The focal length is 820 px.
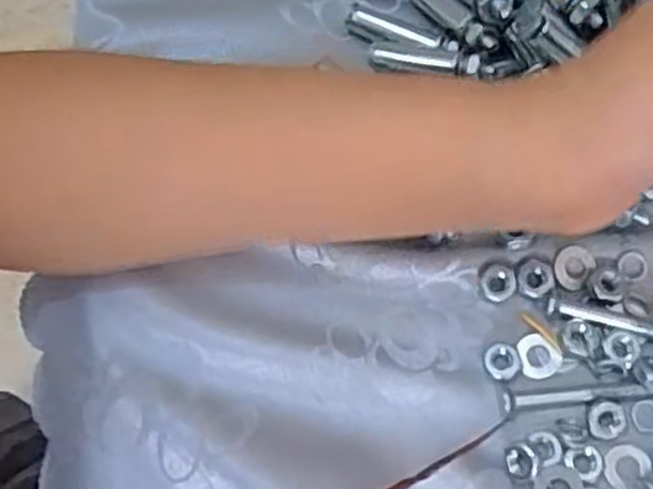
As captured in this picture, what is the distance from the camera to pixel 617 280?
0.975ft

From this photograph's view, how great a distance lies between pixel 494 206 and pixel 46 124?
0.463 ft

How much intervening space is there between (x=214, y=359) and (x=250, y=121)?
0.303 ft

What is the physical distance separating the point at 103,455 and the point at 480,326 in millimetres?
143

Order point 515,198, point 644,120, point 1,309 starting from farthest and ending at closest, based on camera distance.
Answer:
point 1,309 > point 515,198 > point 644,120

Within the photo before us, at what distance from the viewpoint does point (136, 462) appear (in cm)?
29.1

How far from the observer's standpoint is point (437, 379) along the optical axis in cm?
29.3

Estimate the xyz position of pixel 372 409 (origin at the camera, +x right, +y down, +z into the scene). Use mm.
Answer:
(16, 58, 288)

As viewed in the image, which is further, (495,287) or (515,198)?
(495,287)

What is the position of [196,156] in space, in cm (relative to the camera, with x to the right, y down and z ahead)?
(-4.2, -2.8, 26.6)

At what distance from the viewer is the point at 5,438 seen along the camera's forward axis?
1.548 feet

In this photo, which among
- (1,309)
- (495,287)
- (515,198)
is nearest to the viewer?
(515,198)

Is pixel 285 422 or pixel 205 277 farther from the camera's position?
pixel 205 277

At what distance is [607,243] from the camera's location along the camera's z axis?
303mm

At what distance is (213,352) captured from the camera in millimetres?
302

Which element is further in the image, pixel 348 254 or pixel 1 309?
pixel 1 309

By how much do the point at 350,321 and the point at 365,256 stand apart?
0.026m

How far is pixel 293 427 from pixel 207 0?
19.4 cm

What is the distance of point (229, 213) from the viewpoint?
278mm

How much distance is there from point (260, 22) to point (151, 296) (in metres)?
0.134

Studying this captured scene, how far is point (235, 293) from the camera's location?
12.27 inches

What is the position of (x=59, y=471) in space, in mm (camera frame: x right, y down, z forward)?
(-98, 84, 309)

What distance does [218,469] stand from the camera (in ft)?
0.925
